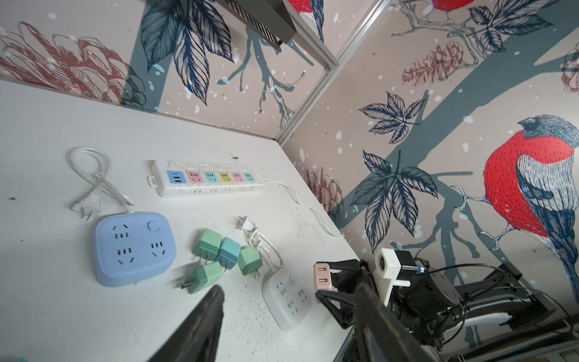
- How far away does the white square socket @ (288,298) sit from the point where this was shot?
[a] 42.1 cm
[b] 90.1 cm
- [a]
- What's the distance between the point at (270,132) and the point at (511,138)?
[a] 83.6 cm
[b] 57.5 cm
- [a]
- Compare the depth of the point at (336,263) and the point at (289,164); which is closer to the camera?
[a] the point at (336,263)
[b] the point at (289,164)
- [a]
